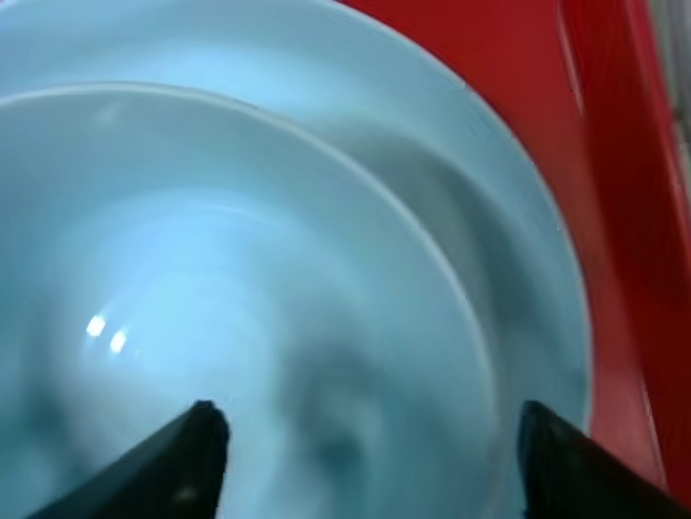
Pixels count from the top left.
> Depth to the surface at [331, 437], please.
approx. 13.2 cm
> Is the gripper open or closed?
The gripper is open.
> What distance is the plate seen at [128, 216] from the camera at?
approx. 12.5 cm
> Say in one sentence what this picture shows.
A close-up, slightly blurry view shows a pale bluish bowl resting on a larger pale dish, on a red tray-like surface, with two dark gripper tips at the bottom.
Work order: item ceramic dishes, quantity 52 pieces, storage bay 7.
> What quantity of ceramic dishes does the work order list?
The work order lists 52 pieces.
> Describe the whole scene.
A glossy, pale blue-white bowl sits inside a larger dish of similar colour, and both are cut off by the edge of the photo. They rest on a red surface with a raised edge on the right, like a tray or bin. Two dark gripper fingers reach in from the bottom, and the image is somewhat blurry.
